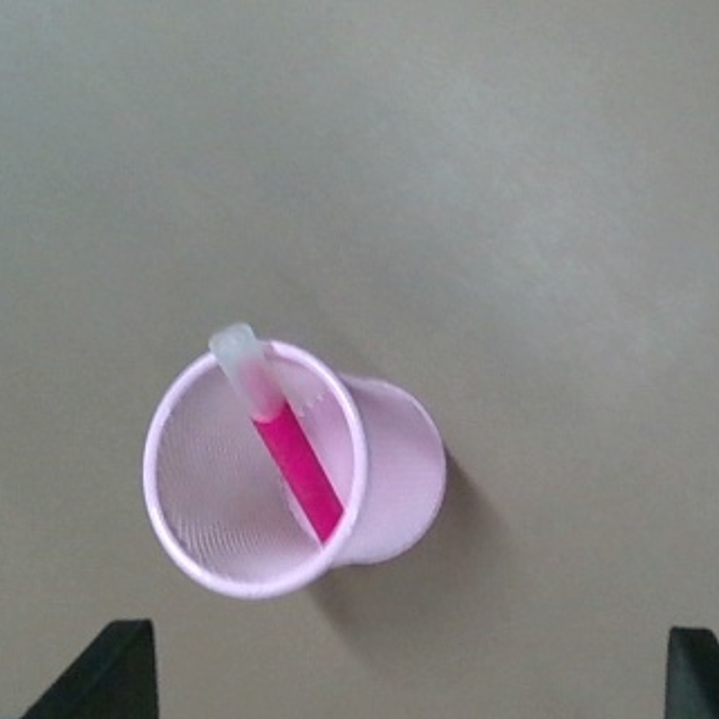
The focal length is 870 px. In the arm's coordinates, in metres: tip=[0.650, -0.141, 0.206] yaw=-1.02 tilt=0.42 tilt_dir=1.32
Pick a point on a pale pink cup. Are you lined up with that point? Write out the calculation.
Pale pink cup: pixel (370, 473)
Spot straight below the gripper: (591, 601)
Error right in the image ≈ -0.056 m
Error up in the image ≈ 0.048 m
Image right, in the arm's axes = (cos(yaw), sin(yaw)) = (cos(-1.02), sin(-1.02)) = (0.523, -0.852)
Image up, in the arm's axes = (-sin(yaw), cos(yaw)) = (0.852, 0.523)
Move = error right × image right + error up × image up = -0.056 × (0.523, -0.852) + 0.048 × (0.852, 0.523) = (0.012, 0.073) m
New position = tip + move = (0.650, -0.141) + (0.012, 0.073) = (0.662, -0.068) m
Length of the move = √(0.012² + 0.073²) = 0.074 m
Lined up (within 0.02 m)? 0.074 ≥ 0.02, so no
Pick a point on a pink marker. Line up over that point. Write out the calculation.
Pink marker: pixel (292, 451)
Spot straight below the gripper: (591, 601)
Error right in the image ≈ -0.099 m
Error up in the image ≈ 0.059 m
Image right, in the arm's axes = (cos(yaw), sin(yaw)) = (cos(-1.02), sin(-1.02)) = (0.523, -0.852)
Image up, in the arm's axes = (-sin(yaw), cos(yaw)) = (0.852, 0.523)
Move = error right × image right + error up × image up = -0.099 × (0.523, -0.852) + 0.059 × (0.852, 0.523) = (-0.002, 0.115) m
New position = tip + move = (0.650, -0.141) + (-0.002, 0.115) = (0.648, -0.026) m
Length of the move = √((-0.002)² + 0.115²) = 0.115 m
Lined up to begin with (within 0.02 m)? 0.115 ≥ 0.02, so no
